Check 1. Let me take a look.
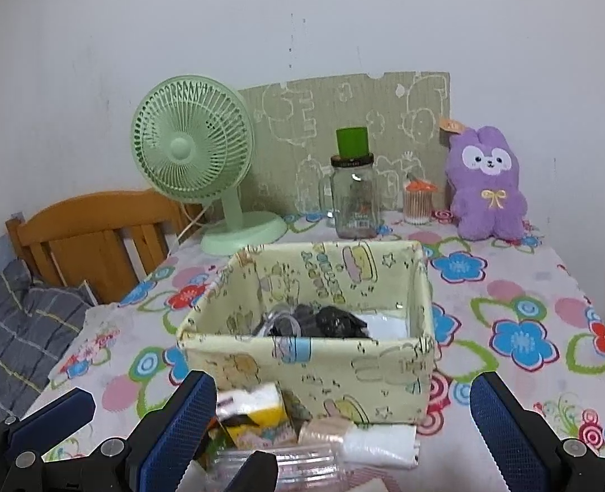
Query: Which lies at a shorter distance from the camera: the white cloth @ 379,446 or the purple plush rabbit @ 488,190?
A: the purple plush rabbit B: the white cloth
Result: B
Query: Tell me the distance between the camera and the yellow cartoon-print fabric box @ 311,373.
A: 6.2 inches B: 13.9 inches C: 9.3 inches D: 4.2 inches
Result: C
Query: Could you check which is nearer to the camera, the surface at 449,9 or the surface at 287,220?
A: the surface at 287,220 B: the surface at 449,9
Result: B
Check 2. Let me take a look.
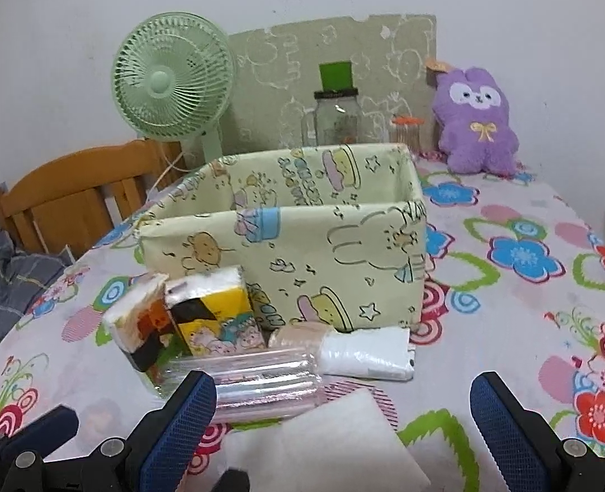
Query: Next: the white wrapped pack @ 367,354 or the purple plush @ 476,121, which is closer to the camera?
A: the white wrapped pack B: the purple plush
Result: A
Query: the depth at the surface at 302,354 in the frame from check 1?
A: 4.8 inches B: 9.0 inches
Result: B
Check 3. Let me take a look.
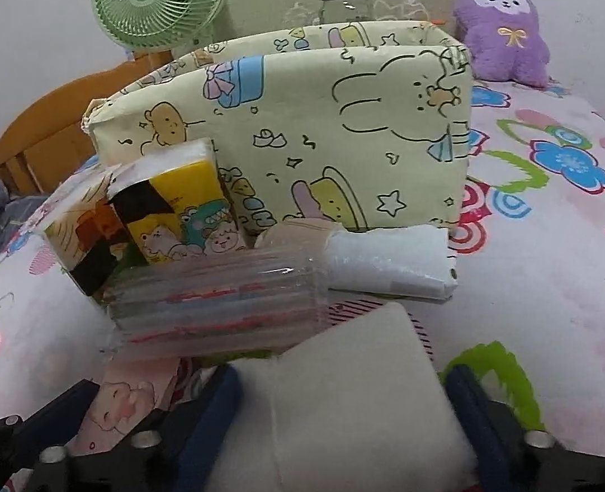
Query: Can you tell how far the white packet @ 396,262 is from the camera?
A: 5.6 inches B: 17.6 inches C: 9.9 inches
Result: A
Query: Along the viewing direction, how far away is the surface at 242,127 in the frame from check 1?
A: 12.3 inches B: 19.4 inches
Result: B
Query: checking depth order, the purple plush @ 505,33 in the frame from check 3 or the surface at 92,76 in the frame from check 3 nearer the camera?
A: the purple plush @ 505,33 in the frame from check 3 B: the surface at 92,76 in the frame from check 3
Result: A
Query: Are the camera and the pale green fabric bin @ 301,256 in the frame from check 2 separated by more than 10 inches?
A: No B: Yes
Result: A
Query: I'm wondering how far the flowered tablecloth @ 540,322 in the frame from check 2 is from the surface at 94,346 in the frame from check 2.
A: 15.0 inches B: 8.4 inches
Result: A
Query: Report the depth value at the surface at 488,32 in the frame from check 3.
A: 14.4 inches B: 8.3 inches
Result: A
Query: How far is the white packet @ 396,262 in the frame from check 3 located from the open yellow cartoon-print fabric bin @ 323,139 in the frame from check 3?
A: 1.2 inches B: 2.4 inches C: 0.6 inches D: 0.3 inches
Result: B
